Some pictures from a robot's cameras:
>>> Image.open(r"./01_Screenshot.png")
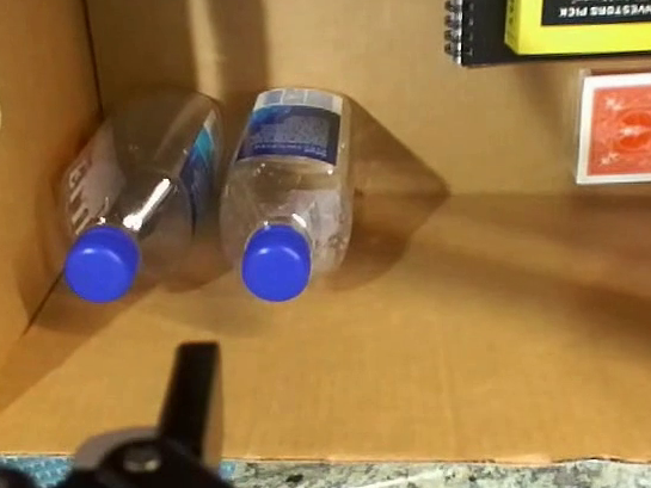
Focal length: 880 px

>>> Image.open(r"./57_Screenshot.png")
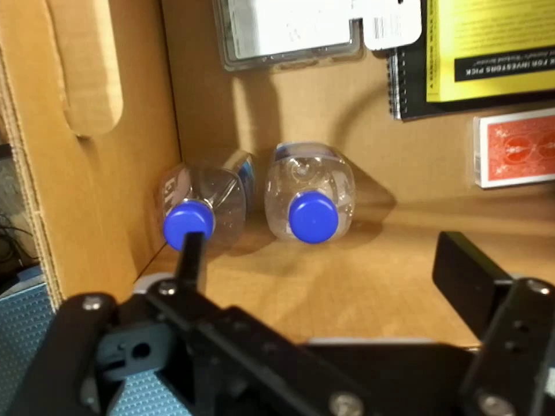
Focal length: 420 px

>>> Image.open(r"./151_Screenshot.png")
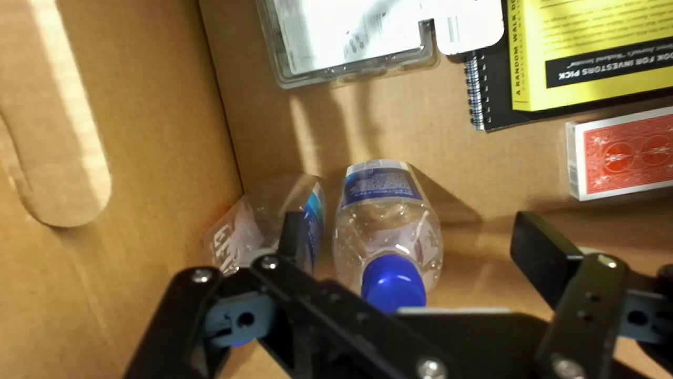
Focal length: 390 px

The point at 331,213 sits fourteen inches from the camera.
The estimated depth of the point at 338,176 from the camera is fourteen inches.
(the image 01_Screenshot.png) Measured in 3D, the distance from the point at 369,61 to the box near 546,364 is nine inches.
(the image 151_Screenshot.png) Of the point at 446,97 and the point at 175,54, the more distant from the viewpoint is the point at 446,97.
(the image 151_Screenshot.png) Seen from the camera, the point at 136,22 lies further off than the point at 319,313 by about five inches.
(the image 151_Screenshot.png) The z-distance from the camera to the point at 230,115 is thirteen inches.
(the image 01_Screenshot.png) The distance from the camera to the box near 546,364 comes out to fifteen inches.
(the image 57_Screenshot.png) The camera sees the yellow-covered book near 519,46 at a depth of fourteen inches.
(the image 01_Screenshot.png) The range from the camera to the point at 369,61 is twenty-one inches.
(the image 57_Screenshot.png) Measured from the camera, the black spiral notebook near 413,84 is sixteen inches away.
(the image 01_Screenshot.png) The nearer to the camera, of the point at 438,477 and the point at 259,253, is the point at 259,253.
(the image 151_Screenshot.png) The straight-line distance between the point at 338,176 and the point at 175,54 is six inches.
